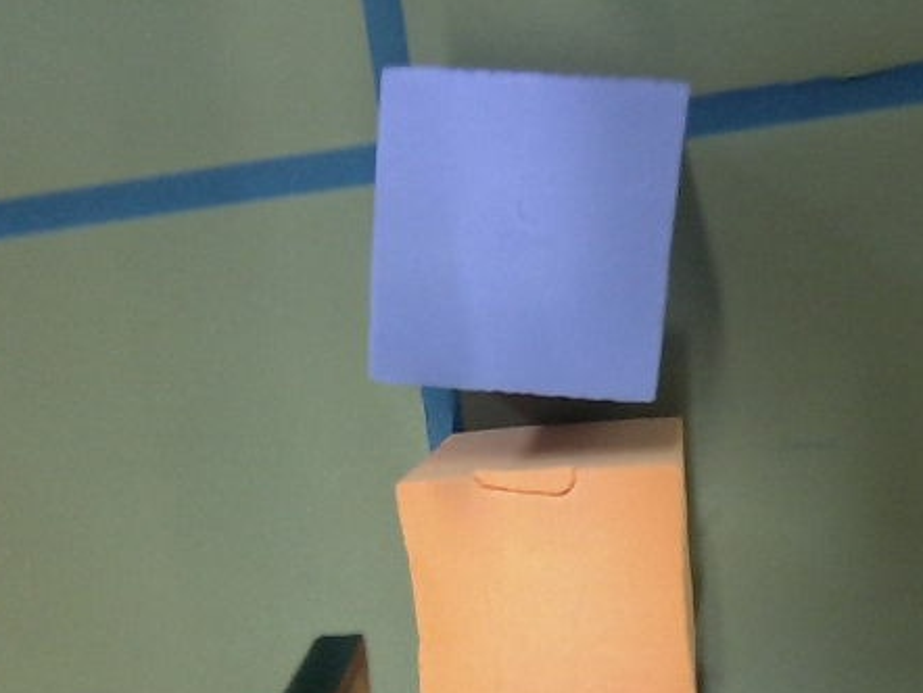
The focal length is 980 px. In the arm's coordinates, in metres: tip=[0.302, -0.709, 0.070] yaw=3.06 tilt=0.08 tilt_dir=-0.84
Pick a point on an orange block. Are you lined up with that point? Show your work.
Orange block: pixel (543, 533)
Going straight down, the gripper lands at: (664, 581)
Error right in the image ~ -0.024 m
Error up in the image ~ 0.010 m
Image right, in the arm's axes = (cos(yaw), sin(yaw)) = (cos(3.06), sin(3.06)) = (-0.997, 0.082)
Image up, in the arm's axes = (-sin(yaw), cos(yaw)) = (-0.082, -0.997)
Move = error right * image right + error up * image up = -0.024 * (-0.997, 0.082) + 0.010 * (-0.082, -0.997) = (0.023, -0.012) m
New position = tip + move = (0.302, -0.709) + (0.023, -0.012) = (0.325, -0.721) m
Distance to move = sqrt(0.023**2 + (-0.012)**2) = 0.026 m
Lined up (within 0.02 m)? 0.026 >= 0.02, so no
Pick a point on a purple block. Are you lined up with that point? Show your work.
Purple block: pixel (525, 186)
Going straight down, the gripper lands at: (664, 581)
Error right in the image ~ -0.025 m
Error up in the image ~ 0.076 m
Image right, in the arm's axes = (cos(yaw), sin(yaw)) = (cos(3.06), sin(3.06)) = (-0.997, 0.082)
Image up, in the arm's axes = (-sin(yaw), cos(yaw)) = (-0.082, -0.997)
Move = error right * image right + error up * image up = -0.025 * (-0.997, 0.082) + 0.076 * (-0.082, -0.997) = (0.019, -0.078) m
New position = tip + move = (0.302, -0.709) + (0.019, -0.078) = (0.321, -0.787) m
Distance to move = sqrt(0.019**2 + (-0.078)**2) = 0.080 m
Lined up (within 0.02 m)? 0.080 >= 0.02, so no
